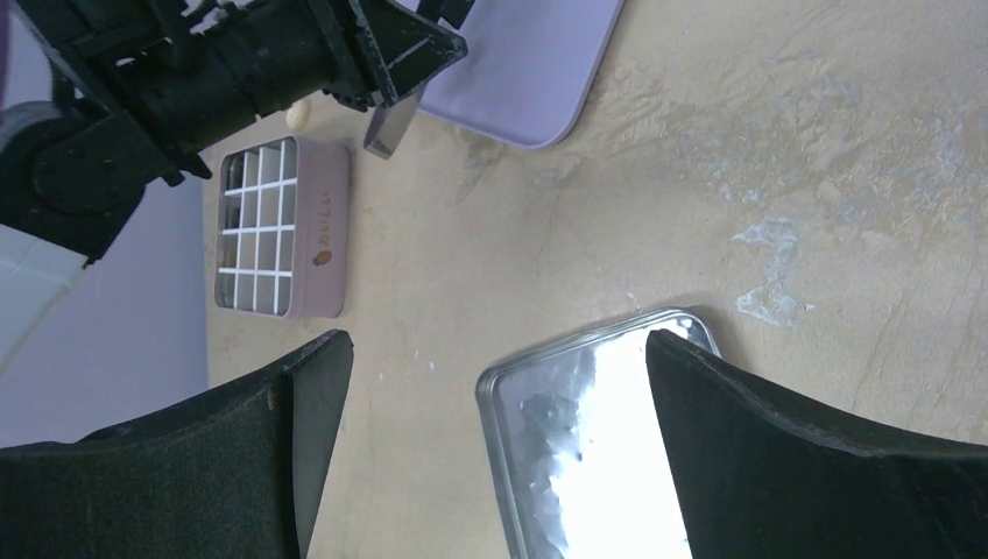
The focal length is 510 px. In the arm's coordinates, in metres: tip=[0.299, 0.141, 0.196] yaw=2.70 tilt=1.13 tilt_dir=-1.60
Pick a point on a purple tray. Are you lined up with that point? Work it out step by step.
Purple tray: pixel (509, 92)
Where the gripper would land if lowered vertically: (712, 334)
Error right in the image ≈ -0.142 m
Error up in the image ≈ 0.184 m
Image right, in the arm's axes = (cos(yaw), sin(yaw)) = (cos(2.70), sin(2.70)) = (-0.904, 0.427)
Image up, in the arm's axes = (-sin(yaw), cos(yaw)) = (-0.427, -0.904)
Move = error right × image right + error up × image up = -0.142 × (-0.904, 0.427) + 0.184 × (-0.427, -0.904) = (0.050, -0.227) m
Goal = tip + move = (0.299, 0.141) + (0.050, -0.227) = (0.349, -0.086) m
Length of the move = √(0.050² + (-0.227)²) = 0.232 m
Lined up (within 0.02 m)? 0.232 ≥ 0.02, so no
